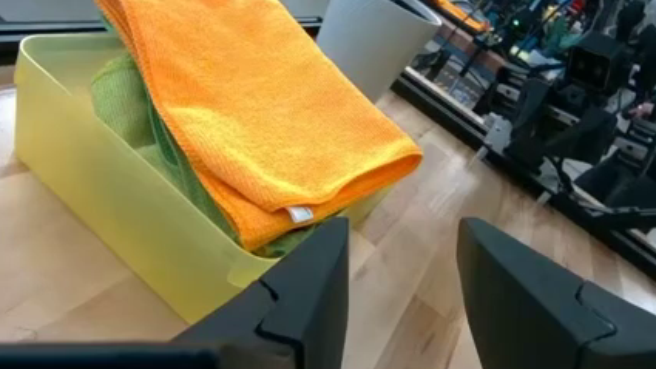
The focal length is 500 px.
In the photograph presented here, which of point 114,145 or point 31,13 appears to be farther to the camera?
point 31,13

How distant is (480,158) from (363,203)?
377 millimetres

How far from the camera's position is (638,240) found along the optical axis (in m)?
0.717

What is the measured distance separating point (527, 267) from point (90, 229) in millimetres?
265

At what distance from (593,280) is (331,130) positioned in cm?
42.0

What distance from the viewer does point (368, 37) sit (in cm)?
54.1

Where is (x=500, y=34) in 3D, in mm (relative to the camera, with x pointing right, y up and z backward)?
(710, 615, -1973)

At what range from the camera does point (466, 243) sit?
9.9 cm

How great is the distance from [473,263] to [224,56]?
0.270 meters

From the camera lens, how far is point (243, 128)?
301 millimetres

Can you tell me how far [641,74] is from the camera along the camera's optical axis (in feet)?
1.847

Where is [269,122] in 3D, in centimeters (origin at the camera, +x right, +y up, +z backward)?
(-3.6, 3.9, -31.3)

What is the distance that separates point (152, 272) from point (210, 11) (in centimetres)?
17.8

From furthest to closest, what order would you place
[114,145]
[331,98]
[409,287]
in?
[409,287] → [331,98] → [114,145]

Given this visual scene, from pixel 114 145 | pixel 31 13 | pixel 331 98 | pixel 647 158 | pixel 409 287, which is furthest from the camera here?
pixel 31 13

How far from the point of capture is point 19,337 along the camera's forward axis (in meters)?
0.227

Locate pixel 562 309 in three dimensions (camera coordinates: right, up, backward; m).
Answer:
(0.031, -0.017, -0.065)

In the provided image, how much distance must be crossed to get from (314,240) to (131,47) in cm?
24.2

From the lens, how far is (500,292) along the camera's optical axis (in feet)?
0.267

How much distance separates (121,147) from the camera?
24.8 cm

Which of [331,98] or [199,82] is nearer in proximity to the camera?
[199,82]

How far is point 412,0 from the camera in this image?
62.0 cm

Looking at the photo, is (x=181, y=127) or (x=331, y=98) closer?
(x=181, y=127)
